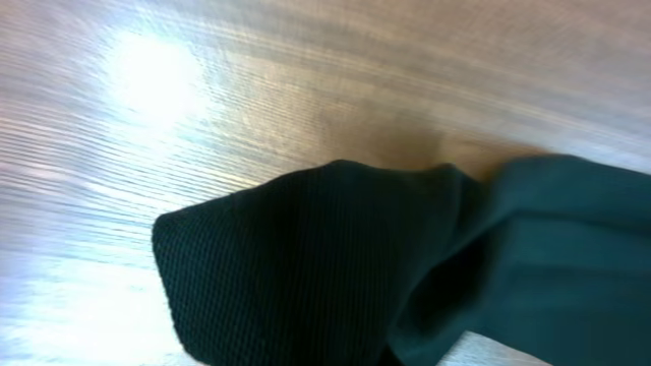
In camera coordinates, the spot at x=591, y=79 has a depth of 22.7 centimeters.
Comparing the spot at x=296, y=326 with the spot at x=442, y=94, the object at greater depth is the spot at x=442, y=94.
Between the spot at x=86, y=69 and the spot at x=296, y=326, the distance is 18.5 centimeters.
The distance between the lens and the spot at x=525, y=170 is 22.2 centimeters.
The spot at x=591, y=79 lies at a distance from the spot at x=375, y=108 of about 15.7 centimeters.
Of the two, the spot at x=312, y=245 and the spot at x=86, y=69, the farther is the spot at x=86, y=69.
